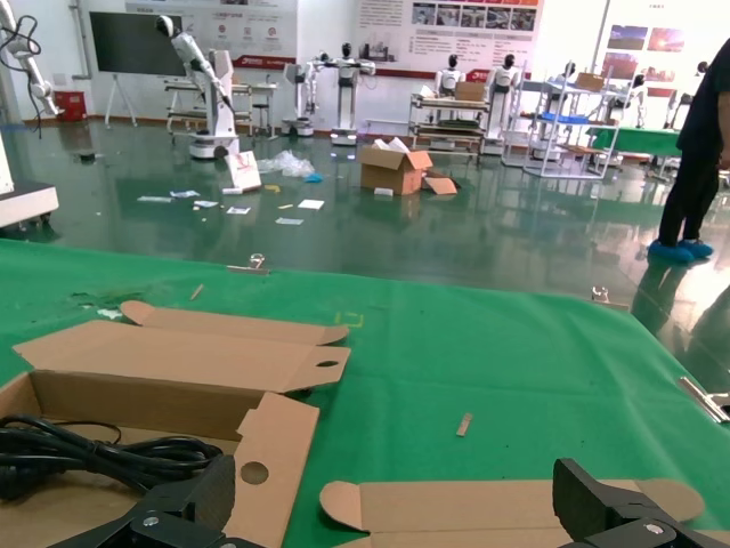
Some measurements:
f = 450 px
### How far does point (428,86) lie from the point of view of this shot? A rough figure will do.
Roughly 5.5 meters.

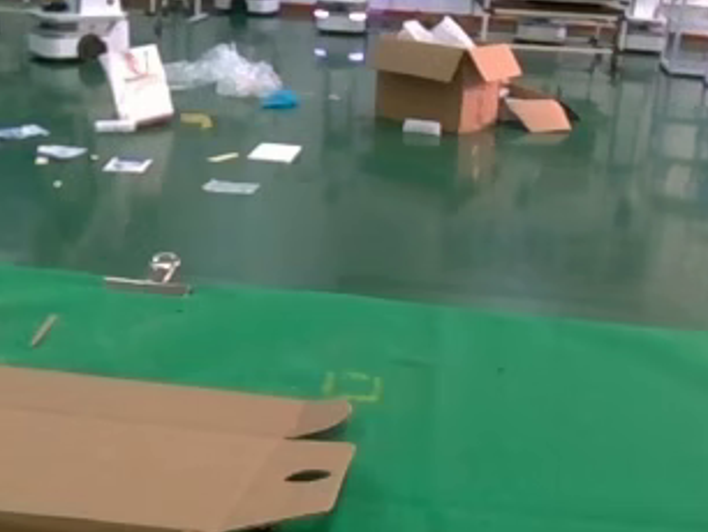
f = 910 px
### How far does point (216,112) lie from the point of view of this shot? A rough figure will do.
Roughly 4.2 meters.

